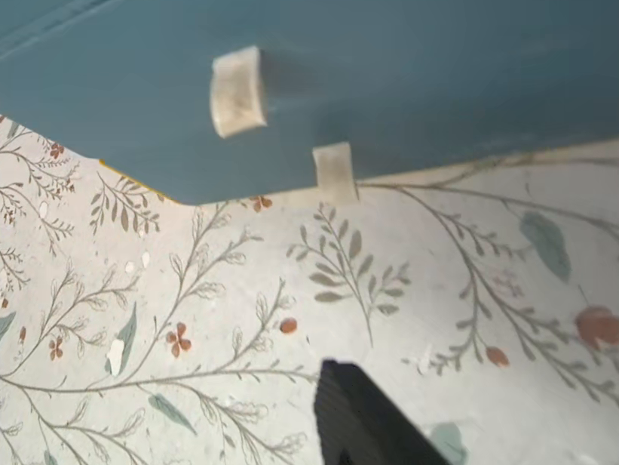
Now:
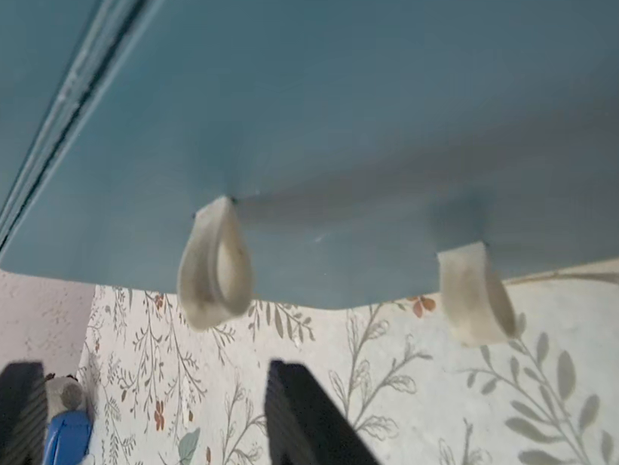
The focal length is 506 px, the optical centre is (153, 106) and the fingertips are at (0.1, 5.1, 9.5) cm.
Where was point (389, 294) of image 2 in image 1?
[244, 192]
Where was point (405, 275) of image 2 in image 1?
[280, 169]
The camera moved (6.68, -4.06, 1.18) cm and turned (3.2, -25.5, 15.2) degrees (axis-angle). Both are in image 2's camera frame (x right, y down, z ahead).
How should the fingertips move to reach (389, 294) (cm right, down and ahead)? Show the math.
Same point in image 1: (244, 192)
Lens distortion: small
Corrected for the turn = (244, 192) rotated by (-3.2, 25.5, -15.2) degrees = (548, 176)
Disparity in x = 548 - 389 = 159 px
Pixels from centre = 548 - 153 = 395 px
Depth = (focal length · move right - pixels from centre · move ahead) / disparity = (506 · 6.68 - 395 · 1.18) / 159 = (3380.08 - 466.1) / 159 = 2913.98 / 159 = 18.3 cm
Right of the camera ≈ 8.6 cm
Down from the camera ≈ 6.3 cm
From the fingertips = (right, down, depth) - fingertips = (8.6, 6.3, 18.3) - (0.1, 5.1, 9.5) = (8.5, 1.2, 8.8) cm
Between the fingers? no
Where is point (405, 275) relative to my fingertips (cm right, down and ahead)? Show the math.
Same point in image 1: (280, 169)
Lens distortion: small
Corrected for the turn = (280, 169) rotated by (-3.2, 25.5, -15.2) degrees = (593, 138)
Disparity in x = 593 - 405 = 188 px
Pixels from centre = 593 - 153 = 440 px
Depth = (focal length · move right - pixels from centre · move ahead) / disparity = (506 · 6.68 - 440 · 1.18) / 188 = (3380.08 - 519.2) / 188 = 2860.88 / 188 = 15.2 cm
Right of the camera ≈ 7.6 cm
Down from the camera ≈ 4.7 cm
From the fingertips = (right, down, depth) - fingertips = (7.6, 4.7, 15.2) - (0.1, 5.1, 9.5) = (7.5, -0.4, 5.7) cm
Between the fingers? no
